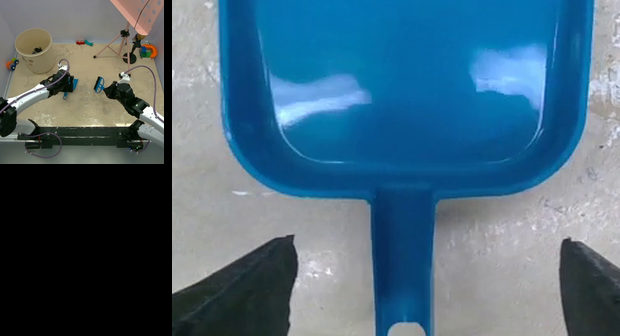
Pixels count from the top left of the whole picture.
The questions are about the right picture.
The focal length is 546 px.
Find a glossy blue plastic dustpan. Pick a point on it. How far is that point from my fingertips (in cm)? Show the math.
Where the fingertips would meet: at (427, 253), depth: about 14.8 cm
Glossy blue plastic dustpan: at (405, 46), depth: about 19.5 cm
Ahead = object depth - fingertip depth = 19.5 - 14.8 = 4.7 cm
Right of the fingertips: about -1.0 cm
Down from the fingertips: about -6.6 cm
Total distance = sqrt(ahead^2 + right^2 + down^2) = sqrt(4.7^2 + (-1.0)^2 + (-6.6)^2) = 8.2 cm
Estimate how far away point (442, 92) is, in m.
0.198
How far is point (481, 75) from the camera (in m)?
0.198
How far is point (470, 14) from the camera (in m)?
0.194
